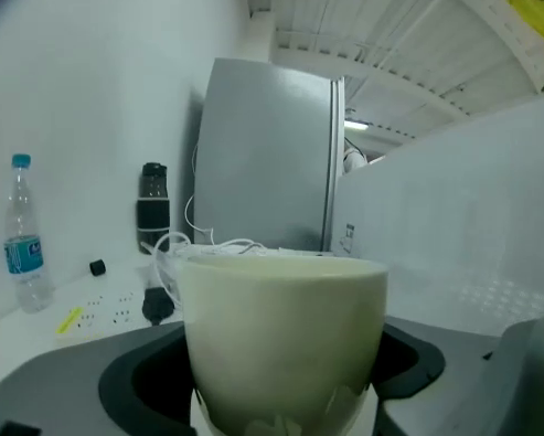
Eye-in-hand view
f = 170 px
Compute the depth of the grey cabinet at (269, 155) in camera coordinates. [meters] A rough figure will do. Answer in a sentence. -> The depth is 0.59 m.
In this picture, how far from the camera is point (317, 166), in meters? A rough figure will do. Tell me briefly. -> Estimated at 0.61 m.
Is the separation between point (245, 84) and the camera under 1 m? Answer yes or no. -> yes
